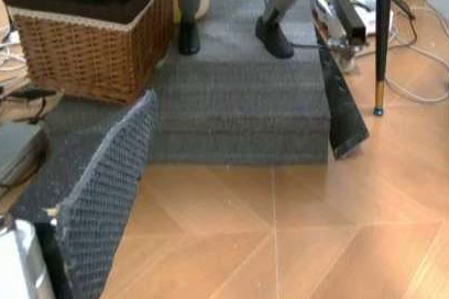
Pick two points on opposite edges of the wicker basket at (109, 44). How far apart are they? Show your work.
True span ~ 45.3 cm
Edge pixels: (27, 64), (172, 30)
Span in pixels = sqrt((172 - 27)**2 + (64 - 30)**2) = 149 px
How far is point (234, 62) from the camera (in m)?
1.215
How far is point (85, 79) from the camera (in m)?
1.007
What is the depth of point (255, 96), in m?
1.066
